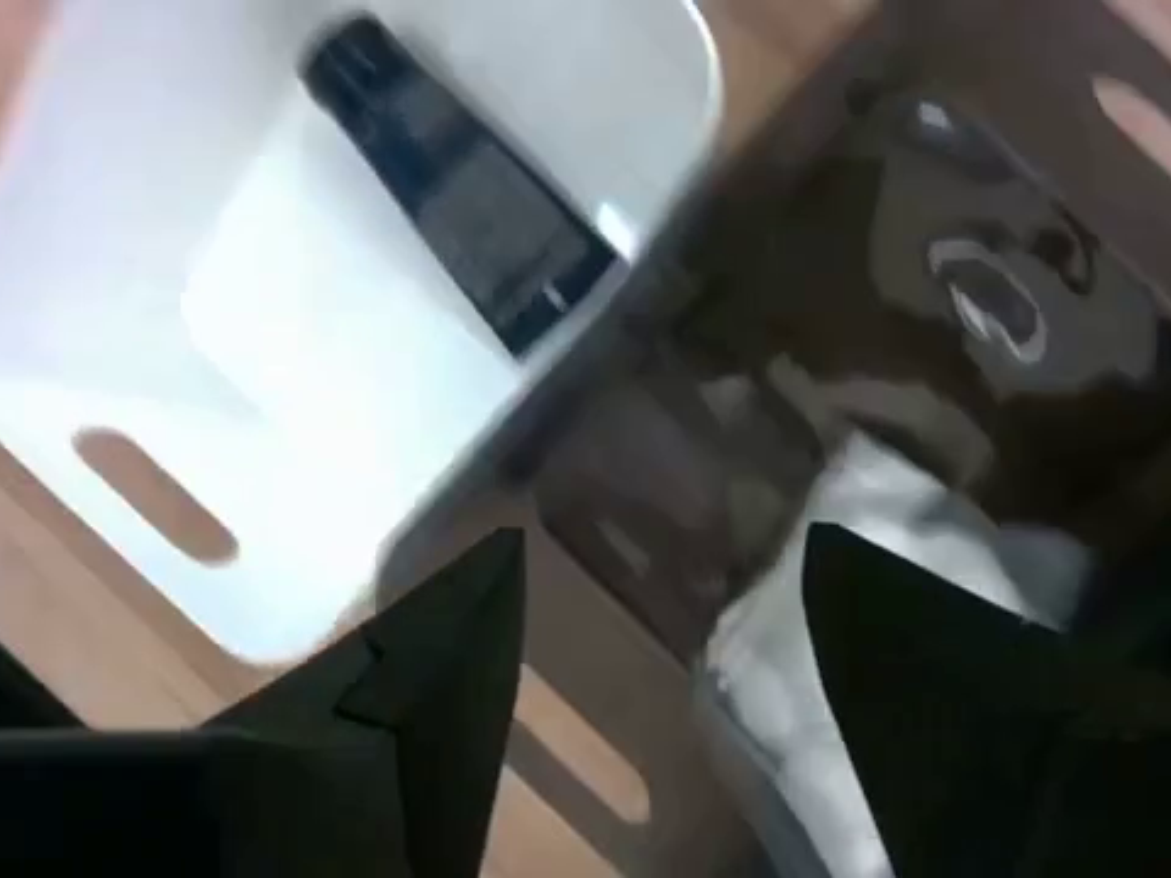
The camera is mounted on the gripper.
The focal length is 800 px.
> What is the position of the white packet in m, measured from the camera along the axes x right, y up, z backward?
(0.043, -0.064, -0.195)
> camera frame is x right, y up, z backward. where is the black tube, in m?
(-0.044, 0.072, -0.226)
